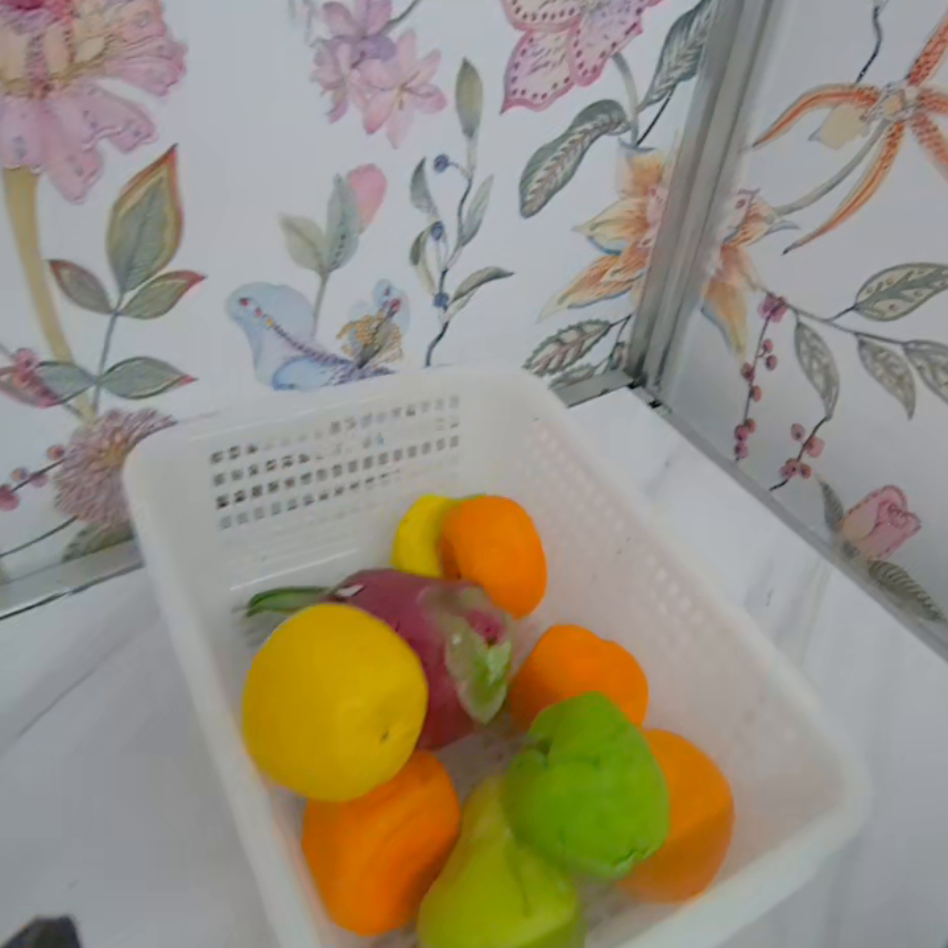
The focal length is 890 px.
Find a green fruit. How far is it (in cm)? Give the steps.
Position in the image: (583, 783)
Endpoints: (532, 847), (642, 737)
Size in pixels = √((642 − 532)² + (847 − 737)²) = 156 px
Real size ≈ 6.4 cm
Depth = focal length × real size ÷ size in pixels = 890 × 6.4 ÷ 156 = 36.5 cm
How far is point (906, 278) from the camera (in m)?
0.638
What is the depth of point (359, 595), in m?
0.460
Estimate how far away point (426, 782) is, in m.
0.406
